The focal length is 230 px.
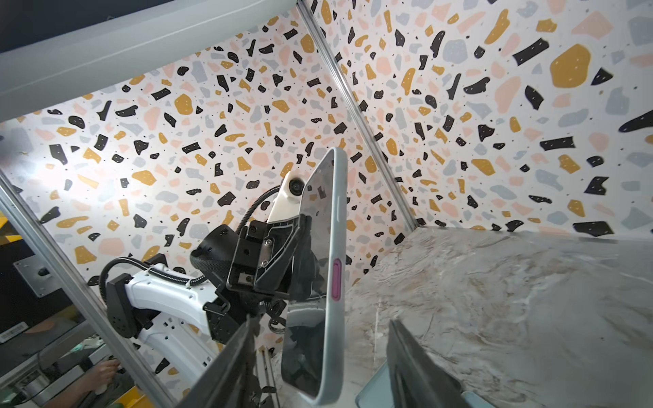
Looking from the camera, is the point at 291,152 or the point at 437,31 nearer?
the point at 437,31

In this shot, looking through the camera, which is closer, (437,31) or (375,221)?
(437,31)

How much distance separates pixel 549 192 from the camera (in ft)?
1.749

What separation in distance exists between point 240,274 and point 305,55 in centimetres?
89.6

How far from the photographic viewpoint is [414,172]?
2.809 feet

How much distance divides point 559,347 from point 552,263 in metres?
0.197

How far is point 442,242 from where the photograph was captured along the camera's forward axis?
75.8 centimetres

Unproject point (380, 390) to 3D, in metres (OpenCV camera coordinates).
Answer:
(0.114, 0.344, 0.446)

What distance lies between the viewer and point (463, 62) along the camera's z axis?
1.812 ft

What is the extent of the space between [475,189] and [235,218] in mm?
771

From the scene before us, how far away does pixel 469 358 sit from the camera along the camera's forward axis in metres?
0.409

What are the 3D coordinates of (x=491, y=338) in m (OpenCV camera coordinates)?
(0.311, 0.233, 0.419)

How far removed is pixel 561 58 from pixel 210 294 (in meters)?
0.721

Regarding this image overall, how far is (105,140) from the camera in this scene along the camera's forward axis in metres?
0.689

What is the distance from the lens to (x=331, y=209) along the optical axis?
14.5cm

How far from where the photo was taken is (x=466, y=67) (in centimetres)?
55.0

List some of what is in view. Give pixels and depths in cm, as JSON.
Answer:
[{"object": "case", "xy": [340, 211], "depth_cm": 14.5}]
